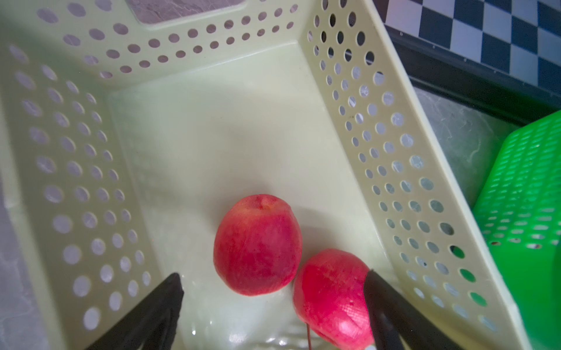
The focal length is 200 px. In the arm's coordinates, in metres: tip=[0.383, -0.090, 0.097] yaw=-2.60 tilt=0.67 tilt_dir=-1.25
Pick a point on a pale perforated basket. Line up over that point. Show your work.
Pale perforated basket: pixel (379, 151)
Spot straight below the gripper: (267, 268)
Offset right in the image ≈ 0.091 m
Offset up in the image ≈ 0.074 m
Image right, in the arm's axes = (cos(yaw), sin(yaw)) = (cos(-2.60), sin(-2.60)) = (-0.857, -0.516)
Image up, in the arm's axes = (-sin(yaw), cos(yaw)) = (0.516, -0.857)
Move = offset right × image right + offset up × image up = 0.091 × (-0.857, -0.516) + 0.074 × (0.516, -0.857) = (-0.040, -0.110) m
Target = tip + move = (0.383, -0.090) + (-0.040, -0.110) = (0.343, -0.200) m
Distance to move = √((-0.040)² + (-0.110)²) = 0.117 m
Lined up before the move (within 0.02 m)? 0.117 ≥ 0.02, so no
